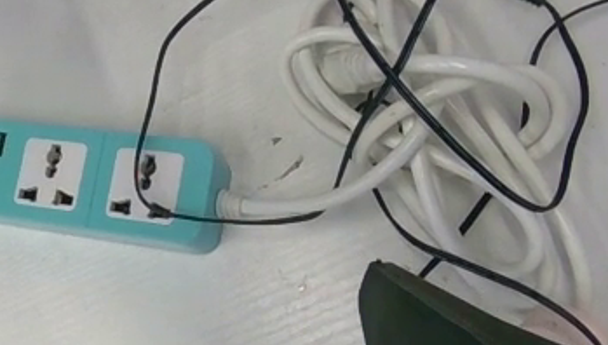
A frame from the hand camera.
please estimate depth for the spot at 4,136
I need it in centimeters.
It's roughly 36.2cm from the lens.
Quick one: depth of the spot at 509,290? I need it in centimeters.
34.5cm or so.
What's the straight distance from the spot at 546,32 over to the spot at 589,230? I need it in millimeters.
It's about 90mm.
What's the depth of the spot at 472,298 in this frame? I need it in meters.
Close to 0.347m.
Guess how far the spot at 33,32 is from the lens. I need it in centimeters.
Somewhere near 40.5cm.
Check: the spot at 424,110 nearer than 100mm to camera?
no
